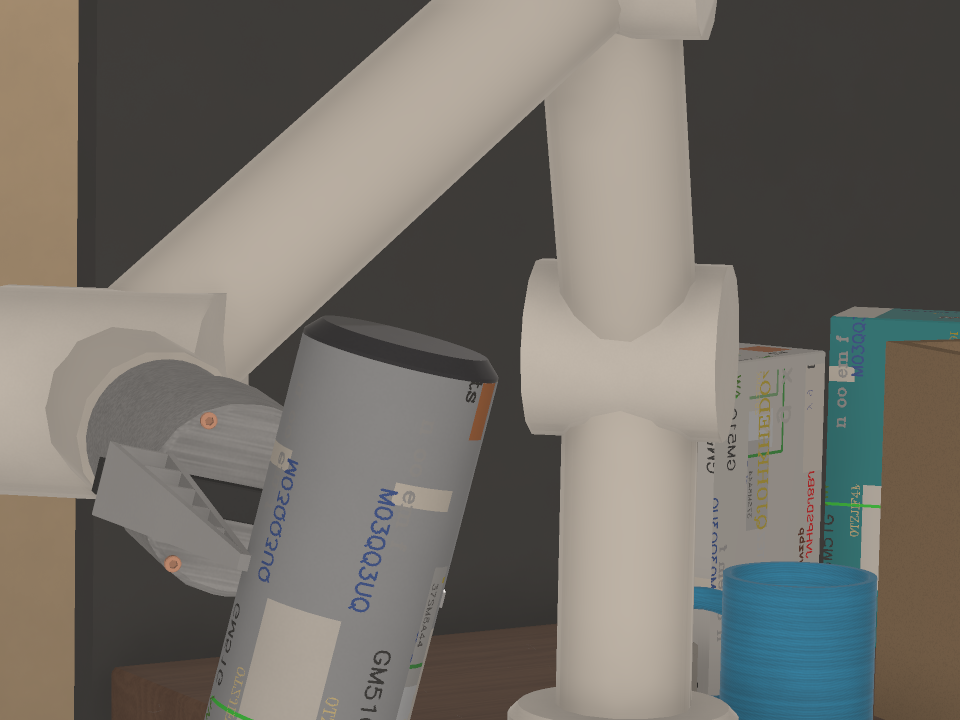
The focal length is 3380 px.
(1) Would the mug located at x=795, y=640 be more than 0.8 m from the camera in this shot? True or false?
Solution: True.
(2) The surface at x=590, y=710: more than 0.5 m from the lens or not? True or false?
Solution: True.
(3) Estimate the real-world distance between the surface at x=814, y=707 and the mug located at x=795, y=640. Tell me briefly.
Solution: Roughly 0.03 m in a straight line.
